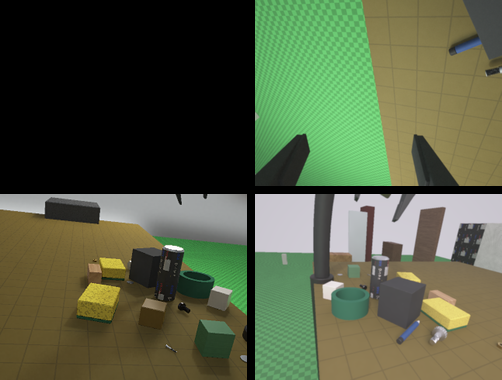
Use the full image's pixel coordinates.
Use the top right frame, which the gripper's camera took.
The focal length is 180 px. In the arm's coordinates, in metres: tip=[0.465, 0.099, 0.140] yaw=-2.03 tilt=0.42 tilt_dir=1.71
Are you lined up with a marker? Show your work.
Marker: at (465, 46)
Going straight down, the gripper lands at: (423, 16)
Error right in the picture ≈ 0.071 m
Error up in the picture ≈ -0.031 m
Picture right, in the arm's axes = (cos(yaw), sin(yaw)) = (cos(-2.03), sin(-2.03)) = (-0.443, -0.896)
Picture up, in the arm's axes = (-sin(yaw), cos(yaw)) = (0.896, -0.443)
Move = error right × picture right + error up × picture up = 0.071 × (-0.443, -0.896) + (-0.031) × (0.896, -0.443) = (-0.059, -0.050) m
Goal = tip + move = (0.465, 0.099) + (-0.059, -0.050) = (0.406, 0.049) m
Distance to move = √((-0.059)² + (-0.050)²) = 0.077 m
Lined up (within 0.02 m)? 0.077 ≥ 0.02, so no
